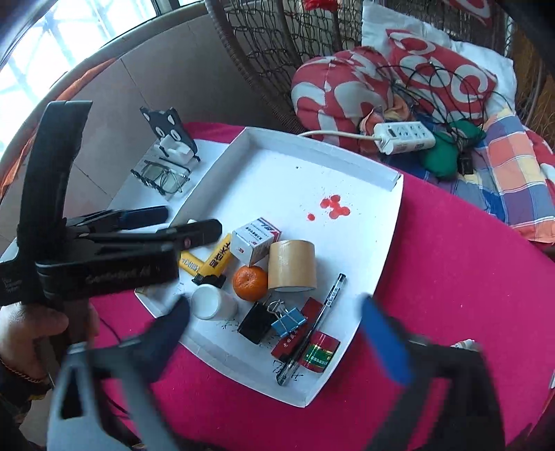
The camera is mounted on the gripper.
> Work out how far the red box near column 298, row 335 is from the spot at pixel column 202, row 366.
129mm.
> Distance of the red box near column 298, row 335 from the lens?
200mm.
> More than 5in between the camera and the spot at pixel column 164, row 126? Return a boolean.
True
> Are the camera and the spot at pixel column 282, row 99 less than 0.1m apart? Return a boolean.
False
